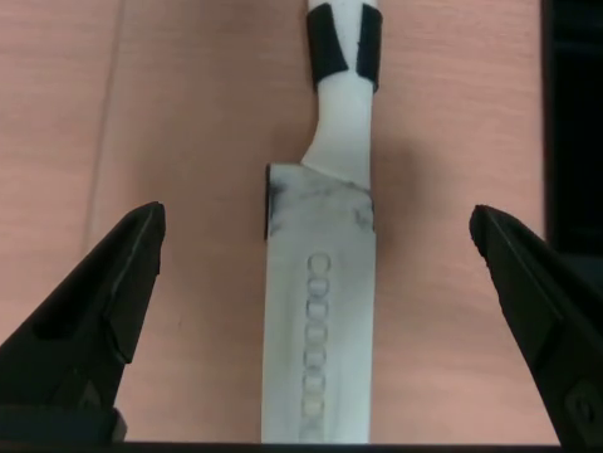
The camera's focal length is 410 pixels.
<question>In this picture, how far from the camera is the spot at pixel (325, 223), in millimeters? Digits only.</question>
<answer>166</answer>
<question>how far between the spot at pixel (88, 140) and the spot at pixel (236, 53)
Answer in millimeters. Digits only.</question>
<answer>81</answer>
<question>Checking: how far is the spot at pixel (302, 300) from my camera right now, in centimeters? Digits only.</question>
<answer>16.1</answer>
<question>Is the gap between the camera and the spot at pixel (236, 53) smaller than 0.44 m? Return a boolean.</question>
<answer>true</answer>
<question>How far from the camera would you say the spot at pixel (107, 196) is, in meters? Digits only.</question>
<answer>0.178</answer>
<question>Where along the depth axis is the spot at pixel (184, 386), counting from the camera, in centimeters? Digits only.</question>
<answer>16.4</answer>
